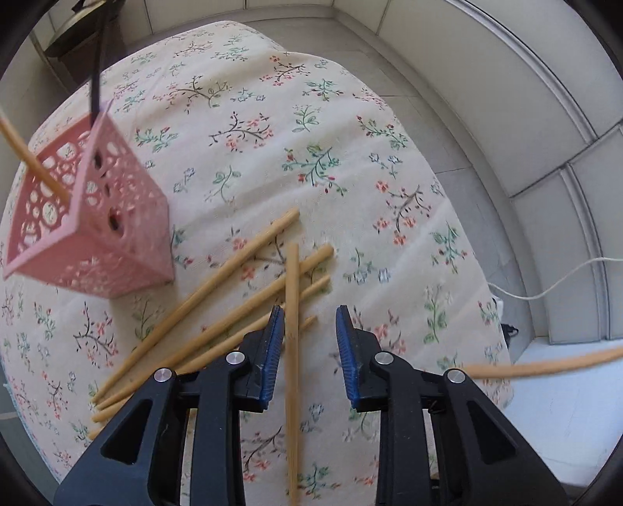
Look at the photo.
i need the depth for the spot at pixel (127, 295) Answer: Approx. 5.5 inches
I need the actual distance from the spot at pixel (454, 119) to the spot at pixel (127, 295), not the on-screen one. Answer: Approx. 32.4 inches
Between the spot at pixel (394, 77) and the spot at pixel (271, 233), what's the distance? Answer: Approx. 33.2 inches
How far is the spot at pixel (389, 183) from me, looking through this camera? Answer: Approx. 7.4 inches
